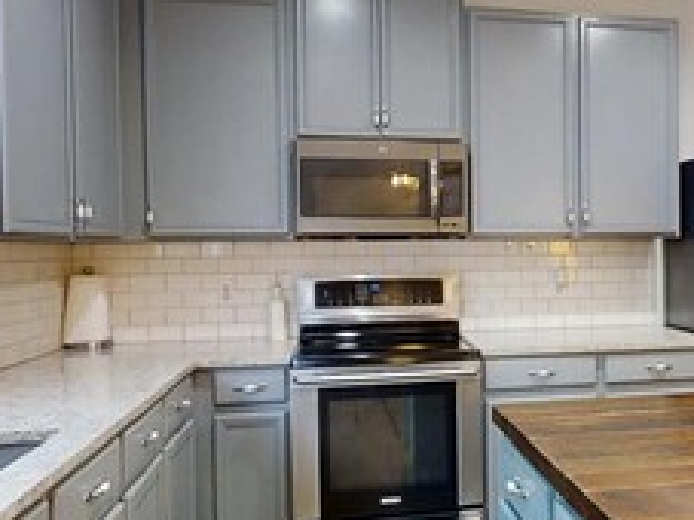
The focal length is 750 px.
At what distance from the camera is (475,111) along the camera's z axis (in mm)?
3317

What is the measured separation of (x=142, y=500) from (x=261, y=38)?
1.89 meters

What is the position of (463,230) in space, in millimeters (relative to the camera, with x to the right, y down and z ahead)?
(532, -127, 3250)

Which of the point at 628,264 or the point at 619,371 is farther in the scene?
the point at 628,264

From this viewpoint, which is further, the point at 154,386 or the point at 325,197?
the point at 325,197

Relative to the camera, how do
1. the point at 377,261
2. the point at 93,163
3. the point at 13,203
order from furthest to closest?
the point at 377,261 > the point at 93,163 > the point at 13,203

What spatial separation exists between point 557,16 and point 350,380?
6.13ft

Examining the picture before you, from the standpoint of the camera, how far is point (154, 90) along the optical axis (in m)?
3.28

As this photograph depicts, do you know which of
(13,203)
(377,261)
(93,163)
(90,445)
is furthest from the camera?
(377,261)

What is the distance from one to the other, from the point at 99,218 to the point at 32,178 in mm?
605

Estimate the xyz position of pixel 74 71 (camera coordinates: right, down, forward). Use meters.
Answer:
(-0.84, -0.61, 2.68)

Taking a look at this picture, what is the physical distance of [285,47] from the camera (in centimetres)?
327

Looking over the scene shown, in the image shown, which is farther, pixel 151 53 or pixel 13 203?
pixel 151 53

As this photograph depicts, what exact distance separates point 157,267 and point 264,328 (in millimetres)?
542

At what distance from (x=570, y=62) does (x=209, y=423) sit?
2184 millimetres

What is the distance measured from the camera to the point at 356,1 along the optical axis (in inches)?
127

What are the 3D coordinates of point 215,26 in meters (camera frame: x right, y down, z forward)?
(-0.50, -0.97, 3.28)

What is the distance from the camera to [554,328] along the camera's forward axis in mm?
3616

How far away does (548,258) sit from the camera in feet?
12.0

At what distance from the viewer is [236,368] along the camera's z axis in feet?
9.94

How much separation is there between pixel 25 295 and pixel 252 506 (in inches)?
45.9

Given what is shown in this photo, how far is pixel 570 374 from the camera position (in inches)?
121

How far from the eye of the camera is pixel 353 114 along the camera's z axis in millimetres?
3252
